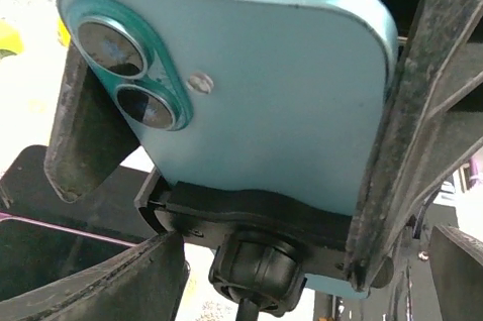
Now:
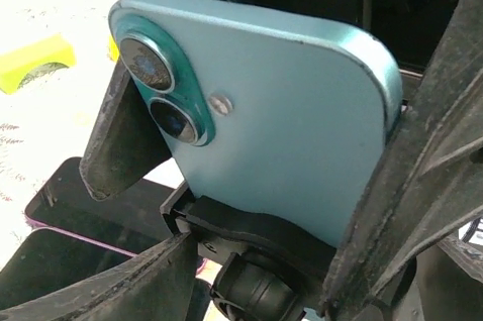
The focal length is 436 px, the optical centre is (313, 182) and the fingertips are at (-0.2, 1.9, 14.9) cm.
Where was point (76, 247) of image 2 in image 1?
[44, 235]
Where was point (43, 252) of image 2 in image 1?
[10, 243]
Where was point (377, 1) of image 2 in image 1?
out of view
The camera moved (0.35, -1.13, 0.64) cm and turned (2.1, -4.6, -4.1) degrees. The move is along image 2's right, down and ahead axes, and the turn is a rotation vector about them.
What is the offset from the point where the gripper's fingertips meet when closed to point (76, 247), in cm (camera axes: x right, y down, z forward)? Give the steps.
Same point in image 1: (44, 235)
Lens distortion: small
Without the rotation = (44, 235) rotated by (-2.1, 4.6, 4.1) degrees = (86, 231)
Disparity in y = 231 - 247 = -16 px
Pixels from centre = 231 - 182 = 49 px
Depth = (focal length * move down - pixels from centre * move ahead) / disparity = (436 * (-1.13) - 49 * 0.64) / (-16) = (-492.68 - 31.36) / (-16) = -524.04 / (-16) = 32.8 cm
Right of the camera: about -18.0 cm
Down from the camera: about 5.0 cm
Offset = (right, down, depth) - fingertips = (-18.0, 5.0, 32.8) - (-0.2, 1.9, 14.9) = (-17.8, 3.1, 17.9) cm
Would the fingertips close on that exact spot? no
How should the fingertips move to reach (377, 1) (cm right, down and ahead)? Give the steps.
Same point in image 1: out of view, so can't triangulate
Depth: about 14.2 cm
Right of the camera = (x - centre x) * depth / focal length = (377 - 313) * 14.2 / 436 = 2.1 cm
Down from the camera = (y - centre y) * depth / focal length = (1 - 182) * 14.2 / 436 = -5.9 cm
Offset = (right, down, depth) - fingertips = (2.1, -5.9, 14.2) - (-0.2, 1.9, 14.9) = (2.3, -7.8, -0.7) cm
Would the fingertips close on that exact spot? no
